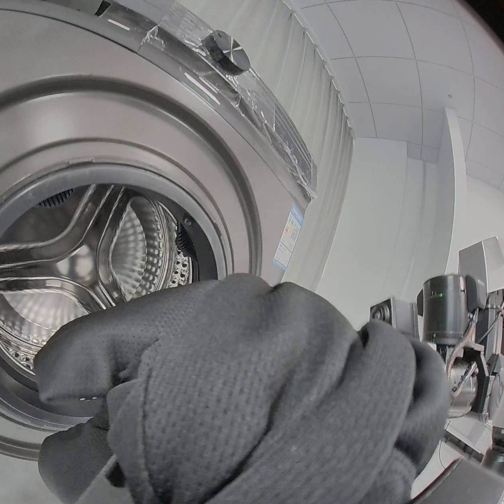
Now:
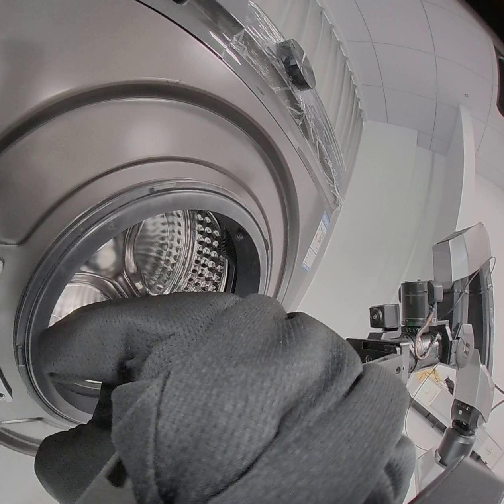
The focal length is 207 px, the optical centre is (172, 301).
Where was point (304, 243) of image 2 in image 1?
[270, 236]
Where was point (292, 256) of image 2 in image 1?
[258, 251]
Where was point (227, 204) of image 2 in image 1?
[157, 180]
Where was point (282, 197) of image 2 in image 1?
[231, 181]
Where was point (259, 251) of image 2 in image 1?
[209, 237]
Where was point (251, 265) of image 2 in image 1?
[208, 256]
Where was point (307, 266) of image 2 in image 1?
[282, 264]
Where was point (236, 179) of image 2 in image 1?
[168, 160]
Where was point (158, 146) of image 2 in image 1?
[79, 129]
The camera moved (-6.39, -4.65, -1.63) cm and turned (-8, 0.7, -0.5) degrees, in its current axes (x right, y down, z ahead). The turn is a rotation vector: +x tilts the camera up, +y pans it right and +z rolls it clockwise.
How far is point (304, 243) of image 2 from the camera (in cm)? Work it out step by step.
In image 1: (270, 236)
Lens distortion: too large to triangulate
Depth ≈ 29.3 cm
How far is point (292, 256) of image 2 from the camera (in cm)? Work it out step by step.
In image 1: (258, 251)
Lens distortion: too large to triangulate
Depth ≈ 29.3 cm
